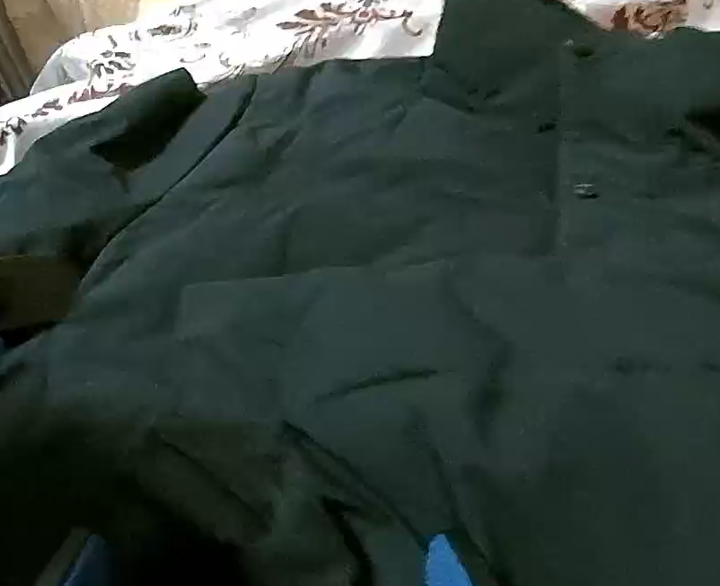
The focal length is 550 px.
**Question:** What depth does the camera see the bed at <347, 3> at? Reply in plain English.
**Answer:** The distance from the camera to the bed at <347, 3> is 0.570 m.

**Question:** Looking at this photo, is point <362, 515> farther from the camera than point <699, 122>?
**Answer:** no

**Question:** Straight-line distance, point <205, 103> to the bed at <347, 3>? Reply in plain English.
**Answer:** As the crow flies, point <205, 103> to the bed at <347, 3> is 0.316 m.

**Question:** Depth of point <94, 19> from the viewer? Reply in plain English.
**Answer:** Measured from the camera, point <94, 19> is 0.970 m away.

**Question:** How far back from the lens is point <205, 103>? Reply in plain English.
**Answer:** In this image, the depth of point <205, 103> is roughly 0.347 m.

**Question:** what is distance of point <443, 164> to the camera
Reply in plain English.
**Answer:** Along the camera's viewing axis, point <443, 164> is 0.275 m out.

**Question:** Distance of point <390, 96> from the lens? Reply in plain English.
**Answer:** The range from the camera to point <390, 96> is 0.318 m.

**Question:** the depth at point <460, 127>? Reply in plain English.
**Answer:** Judging by eye, point <460, 127> is 0.293 m from the camera.

